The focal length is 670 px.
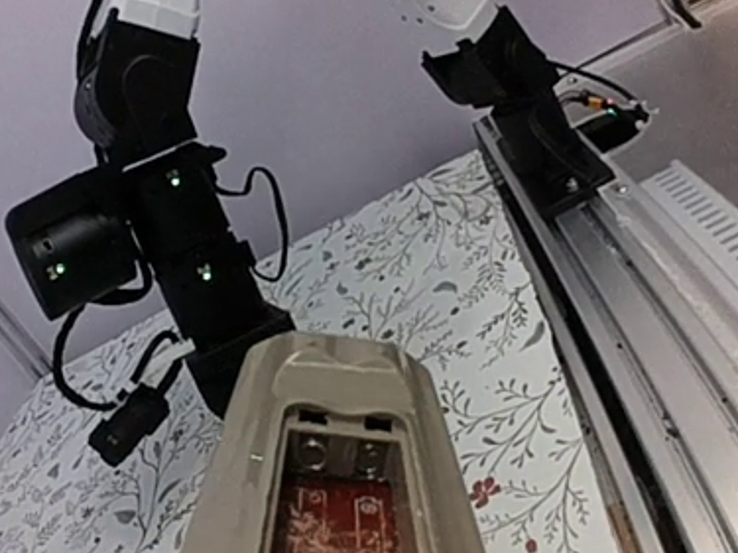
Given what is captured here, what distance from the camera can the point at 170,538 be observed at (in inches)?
16.99

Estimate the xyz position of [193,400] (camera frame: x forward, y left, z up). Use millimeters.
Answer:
(589, 158, -113)

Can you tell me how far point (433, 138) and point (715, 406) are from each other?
0.567 metres

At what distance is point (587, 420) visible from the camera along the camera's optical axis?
34.1 cm

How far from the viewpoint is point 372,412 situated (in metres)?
0.129

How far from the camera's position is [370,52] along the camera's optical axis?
75.4cm

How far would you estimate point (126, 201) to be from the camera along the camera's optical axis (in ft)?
1.199

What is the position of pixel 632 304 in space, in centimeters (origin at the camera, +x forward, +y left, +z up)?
(38.6, -16.0, -1.7)

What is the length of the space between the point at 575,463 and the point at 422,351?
6.76 inches

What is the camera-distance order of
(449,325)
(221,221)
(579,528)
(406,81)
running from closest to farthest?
(579,528)
(221,221)
(449,325)
(406,81)

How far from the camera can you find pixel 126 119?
0.343m

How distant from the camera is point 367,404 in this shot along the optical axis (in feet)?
0.429

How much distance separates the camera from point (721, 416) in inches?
11.26

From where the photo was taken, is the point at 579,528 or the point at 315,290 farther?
the point at 315,290

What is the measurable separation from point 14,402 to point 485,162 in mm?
730

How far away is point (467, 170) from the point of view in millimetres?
691

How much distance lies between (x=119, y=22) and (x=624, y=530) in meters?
0.365

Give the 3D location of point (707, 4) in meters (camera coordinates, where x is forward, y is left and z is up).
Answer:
(0.715, -0.423, 0.332)

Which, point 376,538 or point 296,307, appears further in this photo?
point 296,307

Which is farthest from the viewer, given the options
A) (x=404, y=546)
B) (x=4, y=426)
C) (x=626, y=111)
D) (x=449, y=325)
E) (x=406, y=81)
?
(x=4, y=426)

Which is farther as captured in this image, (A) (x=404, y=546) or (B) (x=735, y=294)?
(B) (x=735, y=294)

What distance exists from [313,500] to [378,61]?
0.712m

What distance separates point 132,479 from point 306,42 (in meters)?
0.513
